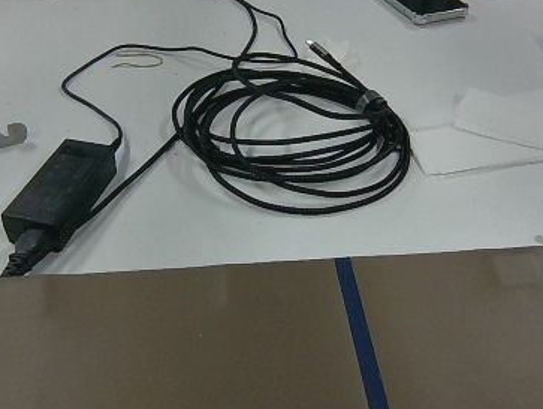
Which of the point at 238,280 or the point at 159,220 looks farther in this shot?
the point at 159,220

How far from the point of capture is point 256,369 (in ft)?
1.206

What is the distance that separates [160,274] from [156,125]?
0.290 m

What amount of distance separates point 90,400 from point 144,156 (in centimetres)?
32.0

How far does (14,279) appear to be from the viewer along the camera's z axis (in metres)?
0.416

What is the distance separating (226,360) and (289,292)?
0.058 m

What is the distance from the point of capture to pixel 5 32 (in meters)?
0.830

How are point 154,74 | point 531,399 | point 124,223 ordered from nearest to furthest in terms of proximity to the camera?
point 531,399
point 124,223
point 154,74

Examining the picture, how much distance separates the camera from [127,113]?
2.283 ft

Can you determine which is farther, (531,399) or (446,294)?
(446,294)

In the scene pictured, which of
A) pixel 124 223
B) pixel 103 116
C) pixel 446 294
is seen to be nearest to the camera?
pixel 446 294

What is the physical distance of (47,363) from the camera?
1.219 ft

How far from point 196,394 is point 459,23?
0.653m

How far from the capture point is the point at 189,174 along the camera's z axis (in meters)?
0.619

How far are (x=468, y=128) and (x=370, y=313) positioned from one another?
336 millimetres

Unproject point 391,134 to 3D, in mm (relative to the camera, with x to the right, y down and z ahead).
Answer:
(113, -66, 652)

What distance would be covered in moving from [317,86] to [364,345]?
0.393 meters

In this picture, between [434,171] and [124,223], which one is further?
[434,171]

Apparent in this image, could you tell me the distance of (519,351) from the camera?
1.232ft

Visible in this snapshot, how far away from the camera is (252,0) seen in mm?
903

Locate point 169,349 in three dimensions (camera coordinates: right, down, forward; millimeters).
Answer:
(-55, 78, 378)

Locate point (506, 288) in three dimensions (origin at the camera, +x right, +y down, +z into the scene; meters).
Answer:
(0.140, 0.050, 0.410)

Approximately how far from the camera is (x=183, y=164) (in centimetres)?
63.1
